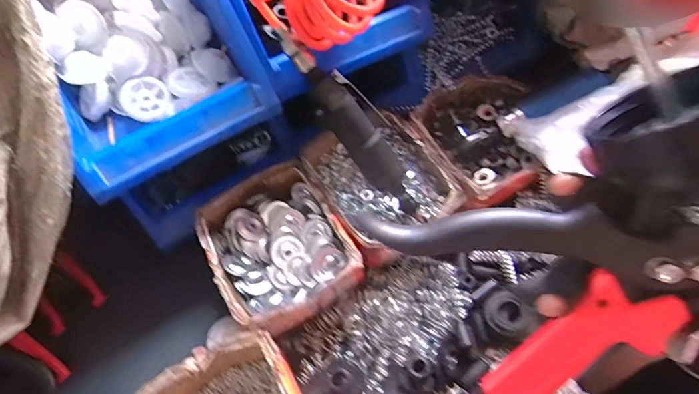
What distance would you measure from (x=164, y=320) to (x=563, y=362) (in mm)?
517

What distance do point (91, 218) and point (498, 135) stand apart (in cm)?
51.7

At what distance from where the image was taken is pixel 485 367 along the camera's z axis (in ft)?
1.41

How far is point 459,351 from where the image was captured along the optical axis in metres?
0.43

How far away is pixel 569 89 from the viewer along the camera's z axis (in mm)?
491

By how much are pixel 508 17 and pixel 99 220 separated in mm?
627

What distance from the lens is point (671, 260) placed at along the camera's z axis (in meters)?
0.20

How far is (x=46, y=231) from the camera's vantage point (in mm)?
326

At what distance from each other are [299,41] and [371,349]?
32.0 cm

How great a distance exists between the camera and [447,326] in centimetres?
44.8

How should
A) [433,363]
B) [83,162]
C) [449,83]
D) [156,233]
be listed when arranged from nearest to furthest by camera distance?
[83,162], [433,363], [156,233], [449,83]

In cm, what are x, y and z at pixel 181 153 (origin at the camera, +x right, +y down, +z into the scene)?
(-16.1, -4.1, 40.5)

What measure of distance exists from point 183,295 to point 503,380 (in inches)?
19.16

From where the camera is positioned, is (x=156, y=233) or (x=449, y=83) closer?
(x=156, y=233)

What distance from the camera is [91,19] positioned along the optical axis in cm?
45.4

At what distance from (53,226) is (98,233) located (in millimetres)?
237

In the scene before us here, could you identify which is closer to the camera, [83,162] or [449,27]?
[83,162]

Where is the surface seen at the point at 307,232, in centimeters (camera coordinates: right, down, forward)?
(-4.8, 4.0, 48.0)

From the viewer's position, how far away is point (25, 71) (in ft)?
0.94

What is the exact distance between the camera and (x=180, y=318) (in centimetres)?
59.1

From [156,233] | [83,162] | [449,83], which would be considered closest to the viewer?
[83,162]

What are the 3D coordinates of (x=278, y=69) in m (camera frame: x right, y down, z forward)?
(-0.071, -0.128, 0.423)

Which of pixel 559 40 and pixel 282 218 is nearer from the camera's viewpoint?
pixel 282 218
